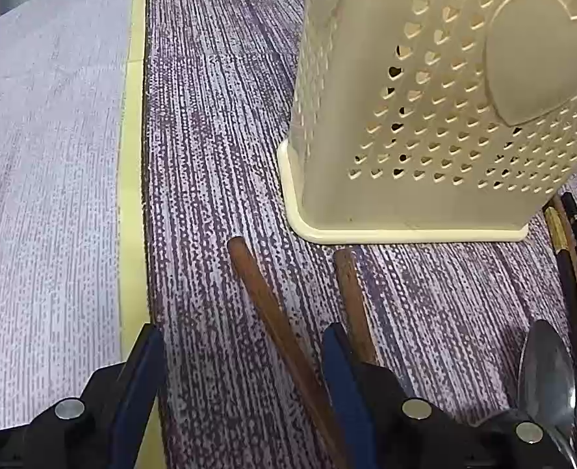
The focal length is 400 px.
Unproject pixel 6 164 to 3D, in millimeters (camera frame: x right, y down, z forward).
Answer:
(-138, -35, 160)

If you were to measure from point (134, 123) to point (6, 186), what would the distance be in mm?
73

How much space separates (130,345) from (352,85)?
0.109 meters

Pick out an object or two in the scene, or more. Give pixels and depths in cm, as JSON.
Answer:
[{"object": "cream utensil holder", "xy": [469, 70], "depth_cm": 10.1}, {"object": "metal spoon", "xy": [547, 388], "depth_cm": 12.1}]

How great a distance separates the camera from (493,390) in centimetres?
13.6

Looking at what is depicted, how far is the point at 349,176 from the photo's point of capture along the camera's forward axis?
13.8 centimetres

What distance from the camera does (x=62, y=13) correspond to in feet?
0.839

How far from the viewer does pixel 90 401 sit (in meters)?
0.071

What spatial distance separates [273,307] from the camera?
141 millimetres

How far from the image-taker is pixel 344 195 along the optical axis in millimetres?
147

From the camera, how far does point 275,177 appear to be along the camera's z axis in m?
0.183

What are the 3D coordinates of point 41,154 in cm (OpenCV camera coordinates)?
(-12.0, -4.0, 16.7)

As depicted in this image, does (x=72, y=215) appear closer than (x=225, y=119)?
Yes

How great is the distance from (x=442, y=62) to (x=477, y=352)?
0.111 metres

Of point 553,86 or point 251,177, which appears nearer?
point 553,86

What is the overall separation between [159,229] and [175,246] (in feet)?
0.035

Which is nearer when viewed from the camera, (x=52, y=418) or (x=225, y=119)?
(x=52, y=418)

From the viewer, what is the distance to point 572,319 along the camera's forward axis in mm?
160
